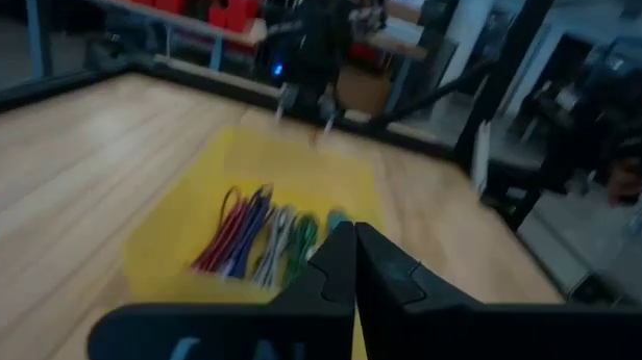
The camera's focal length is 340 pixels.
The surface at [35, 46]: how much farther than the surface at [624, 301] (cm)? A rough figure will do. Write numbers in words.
two hundred one centimetres
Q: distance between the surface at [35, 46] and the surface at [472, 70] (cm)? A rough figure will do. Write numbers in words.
two hundred ninety-two centimetres
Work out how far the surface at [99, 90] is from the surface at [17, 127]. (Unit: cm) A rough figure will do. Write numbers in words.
nineteen centimetres
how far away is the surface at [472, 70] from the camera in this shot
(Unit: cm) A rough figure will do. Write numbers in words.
sixty-eight centimetres
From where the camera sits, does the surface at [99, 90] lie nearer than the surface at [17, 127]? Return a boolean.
false
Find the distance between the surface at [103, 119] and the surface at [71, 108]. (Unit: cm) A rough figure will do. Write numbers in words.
five centimetres
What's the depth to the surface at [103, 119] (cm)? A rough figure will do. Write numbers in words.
forty-eight centimetres
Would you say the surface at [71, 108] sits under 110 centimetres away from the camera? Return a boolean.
true
